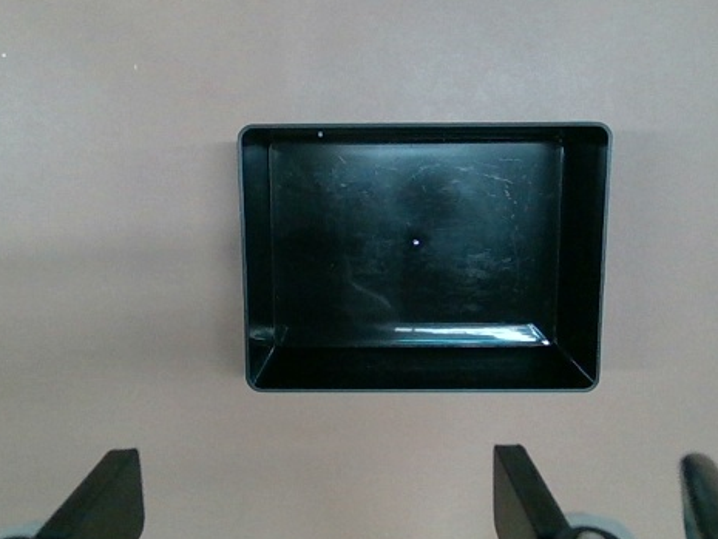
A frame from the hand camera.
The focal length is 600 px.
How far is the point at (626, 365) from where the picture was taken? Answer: Looks like 63.9 cm.
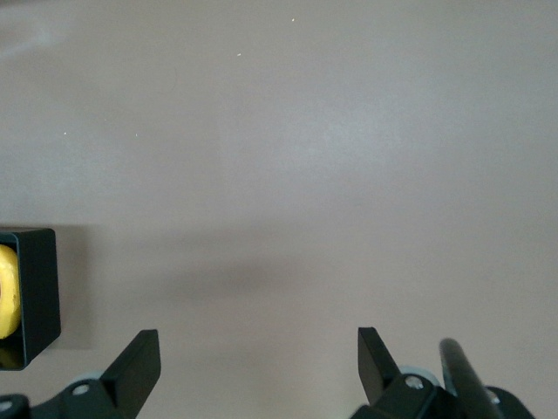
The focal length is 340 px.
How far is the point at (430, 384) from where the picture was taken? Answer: Looks like 10.4 cm.
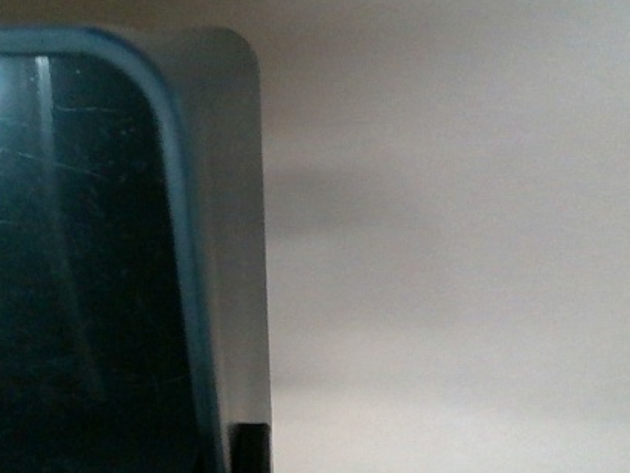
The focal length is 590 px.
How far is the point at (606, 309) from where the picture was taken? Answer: Looks like 29.4 cm.
